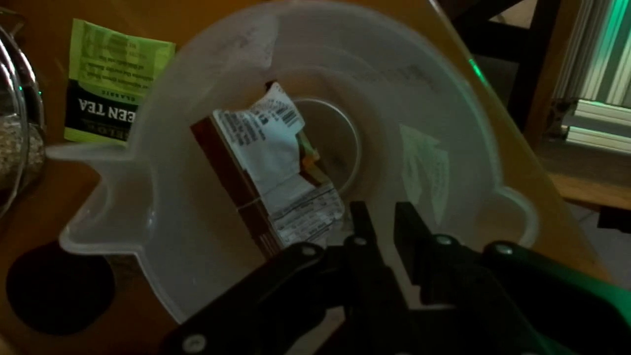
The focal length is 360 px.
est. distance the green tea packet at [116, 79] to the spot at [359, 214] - 189 mm
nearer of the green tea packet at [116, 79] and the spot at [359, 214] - the spot at [359, 214]
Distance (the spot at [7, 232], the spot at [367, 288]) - 286 mm
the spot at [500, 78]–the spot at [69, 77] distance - 1077 mm
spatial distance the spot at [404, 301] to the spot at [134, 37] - 233 mm
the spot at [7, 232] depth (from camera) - 258 mm
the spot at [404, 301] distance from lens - 90 mm
